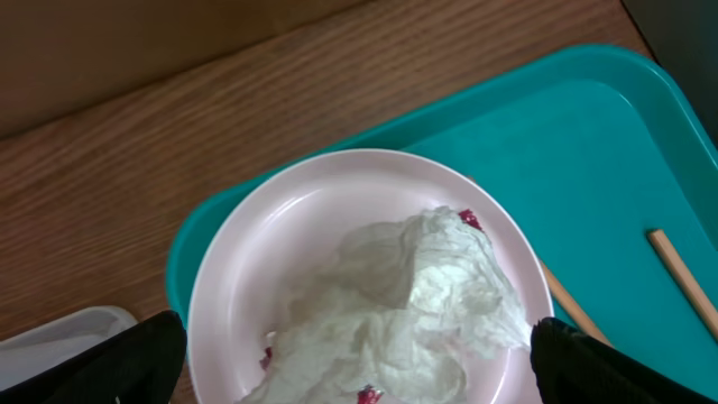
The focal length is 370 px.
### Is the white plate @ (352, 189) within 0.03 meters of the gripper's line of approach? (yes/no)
Yes.

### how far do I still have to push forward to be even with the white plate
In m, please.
Approximately 0.120 meters.

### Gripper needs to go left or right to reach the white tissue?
Right.

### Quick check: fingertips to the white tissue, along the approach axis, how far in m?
Approximately 0.046 meters.

